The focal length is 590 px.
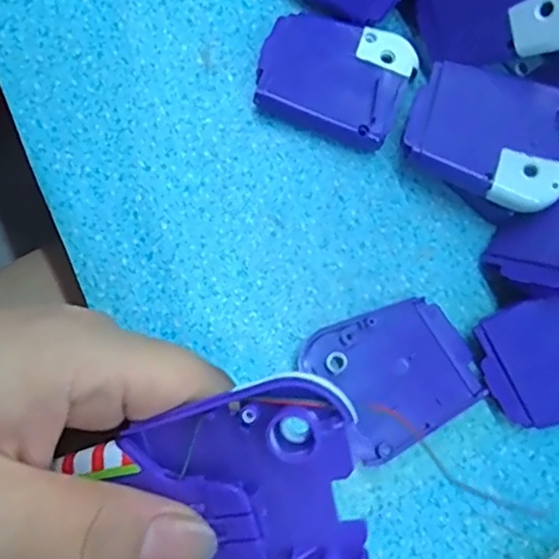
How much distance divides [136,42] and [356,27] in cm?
9.3

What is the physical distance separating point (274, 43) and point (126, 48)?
63 mm

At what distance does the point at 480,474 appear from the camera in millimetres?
229

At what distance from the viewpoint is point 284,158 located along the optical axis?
24.6 cm

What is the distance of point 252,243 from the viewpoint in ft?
0.79

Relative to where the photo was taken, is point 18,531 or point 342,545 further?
point 342,545

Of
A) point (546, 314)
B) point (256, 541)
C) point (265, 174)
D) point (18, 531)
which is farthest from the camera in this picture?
point (265, 174)

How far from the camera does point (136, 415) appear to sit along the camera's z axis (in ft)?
0.48

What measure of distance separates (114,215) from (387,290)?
114 millimetres

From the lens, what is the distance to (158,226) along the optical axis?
0.779ft

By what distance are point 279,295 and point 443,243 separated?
72 mm

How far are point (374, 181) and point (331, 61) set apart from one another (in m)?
0.05

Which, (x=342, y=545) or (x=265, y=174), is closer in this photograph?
(x=342, y=545)

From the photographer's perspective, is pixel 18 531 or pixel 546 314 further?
pixel 546 314

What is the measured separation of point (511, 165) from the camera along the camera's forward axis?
0.23 m

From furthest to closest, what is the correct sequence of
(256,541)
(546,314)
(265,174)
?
(265,174) > (546,314) > (256,541)

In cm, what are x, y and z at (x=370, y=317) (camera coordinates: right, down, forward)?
(3.6, 1.5, 23.3)

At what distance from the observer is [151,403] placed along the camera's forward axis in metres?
0.14

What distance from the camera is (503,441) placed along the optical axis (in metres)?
0.23

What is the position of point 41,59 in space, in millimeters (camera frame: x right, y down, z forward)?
(-100, -92, 247)

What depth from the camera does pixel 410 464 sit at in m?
0.23

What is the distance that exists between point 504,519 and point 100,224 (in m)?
0.19

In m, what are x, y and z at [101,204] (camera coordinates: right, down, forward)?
(-0.071, -0.030, 0.238)
